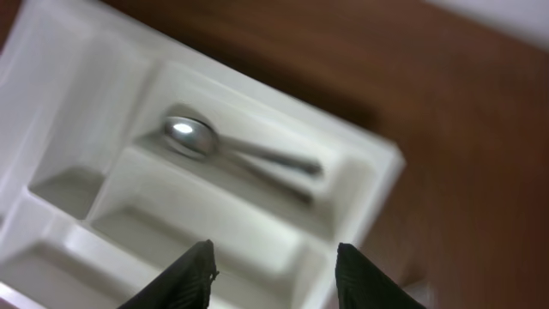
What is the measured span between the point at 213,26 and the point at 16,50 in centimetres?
21.5

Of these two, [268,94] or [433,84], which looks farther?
[433,84]

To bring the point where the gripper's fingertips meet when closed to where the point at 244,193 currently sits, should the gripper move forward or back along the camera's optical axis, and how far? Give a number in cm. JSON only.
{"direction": "forward", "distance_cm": 21.4}

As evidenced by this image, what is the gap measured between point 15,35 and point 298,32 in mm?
316

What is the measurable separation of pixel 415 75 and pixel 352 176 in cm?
14.3

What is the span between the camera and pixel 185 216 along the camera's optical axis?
12.99 inches

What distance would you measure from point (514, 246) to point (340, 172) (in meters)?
0.21

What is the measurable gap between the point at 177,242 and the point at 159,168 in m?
0.09

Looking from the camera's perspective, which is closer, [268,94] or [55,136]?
[268,94]

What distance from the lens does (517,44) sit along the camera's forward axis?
1.033 ft

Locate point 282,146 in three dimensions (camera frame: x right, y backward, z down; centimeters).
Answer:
(1.2, -32.3, -0.8)

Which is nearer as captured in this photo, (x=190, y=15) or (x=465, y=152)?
(x=465, y=152)

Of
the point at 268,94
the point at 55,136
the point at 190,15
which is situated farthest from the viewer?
the point at 190,15

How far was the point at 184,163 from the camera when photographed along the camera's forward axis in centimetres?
30.5

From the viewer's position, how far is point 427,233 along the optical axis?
31.4cm

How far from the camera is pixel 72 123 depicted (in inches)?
12.36

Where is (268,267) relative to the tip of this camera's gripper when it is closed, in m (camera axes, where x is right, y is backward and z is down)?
(-0.004, -0.226, 0.097)

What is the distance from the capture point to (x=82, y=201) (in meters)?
0.31

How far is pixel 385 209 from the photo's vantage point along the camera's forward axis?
318 mm

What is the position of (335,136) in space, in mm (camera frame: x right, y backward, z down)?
(63, -274, -16)

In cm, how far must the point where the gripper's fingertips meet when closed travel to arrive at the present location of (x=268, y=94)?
20.7

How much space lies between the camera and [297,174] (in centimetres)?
32.2

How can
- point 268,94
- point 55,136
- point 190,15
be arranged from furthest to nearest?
point 190,15, point 55,136, point 268,94

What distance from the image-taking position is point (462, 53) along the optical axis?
319 mm

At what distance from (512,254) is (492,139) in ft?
0.43

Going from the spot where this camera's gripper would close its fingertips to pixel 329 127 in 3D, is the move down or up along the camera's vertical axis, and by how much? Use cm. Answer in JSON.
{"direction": "up", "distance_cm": 6.1}

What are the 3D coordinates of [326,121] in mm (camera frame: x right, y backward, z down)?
(54, -276, -32)
